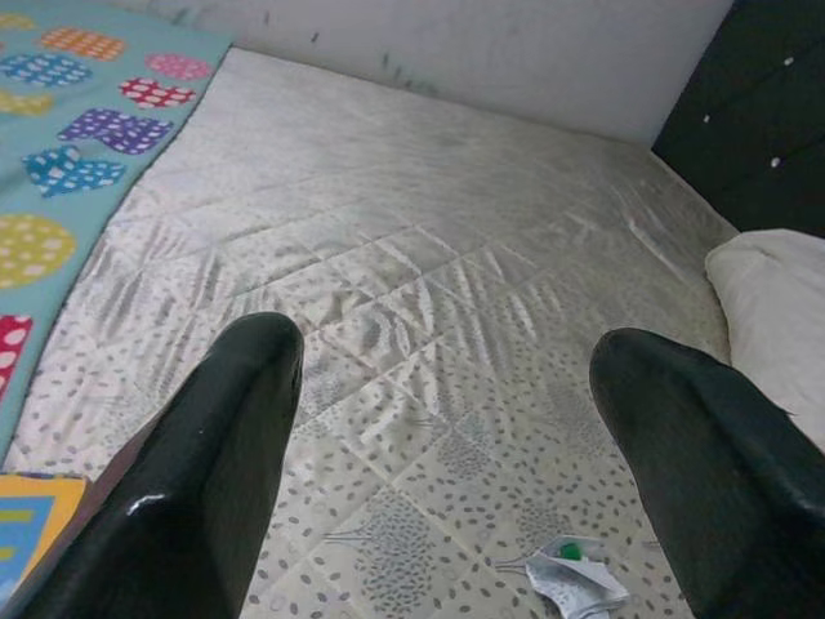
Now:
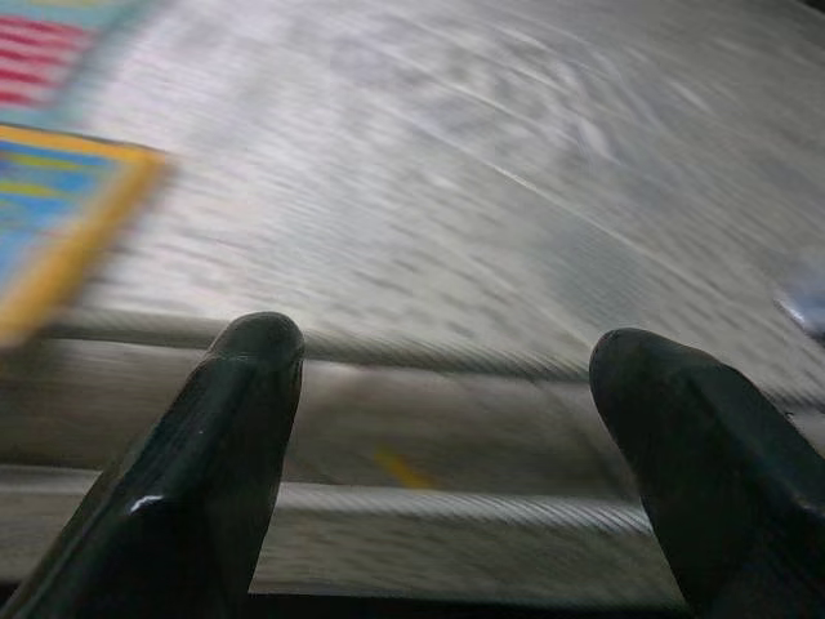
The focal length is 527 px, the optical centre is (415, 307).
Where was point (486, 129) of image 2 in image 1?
[348, 393]
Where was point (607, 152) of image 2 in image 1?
[438, 406]
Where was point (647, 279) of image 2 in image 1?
[432, 553]
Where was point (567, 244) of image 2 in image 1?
[383, 524]
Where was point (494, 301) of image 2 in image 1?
[319, 595]
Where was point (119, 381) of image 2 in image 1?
out of view
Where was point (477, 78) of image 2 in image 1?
[353, 320]
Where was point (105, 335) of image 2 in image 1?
out of view
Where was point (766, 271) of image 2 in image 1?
[522, 529]
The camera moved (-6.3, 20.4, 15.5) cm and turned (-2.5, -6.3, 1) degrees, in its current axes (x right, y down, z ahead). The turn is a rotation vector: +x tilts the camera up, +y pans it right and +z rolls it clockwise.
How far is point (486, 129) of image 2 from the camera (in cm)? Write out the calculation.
Same point in image 1: (348, 393)
Lens distortion: small
Corrected for the turn = (348, 393) rotated by (2.5, 6.3, -1) degrees = (408, 370)
Disparity in y = 370 − 129 = 241 px
Pixels from centre = 370 − 307 = 63 px
Depth = (focal length × move down − pixels from centre × move ahead) / disparity = (527 × 20.4 − 63 × 15.5) / 241 = (10750.8 − 976.5) / 241 = 9774.3 / 241 = 40.6 cm
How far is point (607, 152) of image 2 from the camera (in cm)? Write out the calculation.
Same point in image 1: (438, 406)
Lens distortion: small
Corrected for the turn = (438, 406) rotated by (2.5, 6.3, -1) degrees = (498, 382)
Disparity in y = 382 − 152 = 230 px
Pixels from centre = 382 − 307 = 75 px
Depth = (focal length × move down − pixels from centre × move ahead) / disparity = (527 × 20.4 − 75 × 15.5) / 230 = (10750.8 − 1162.5) / 230 = 9588.3 / 230 = 41.7 cm
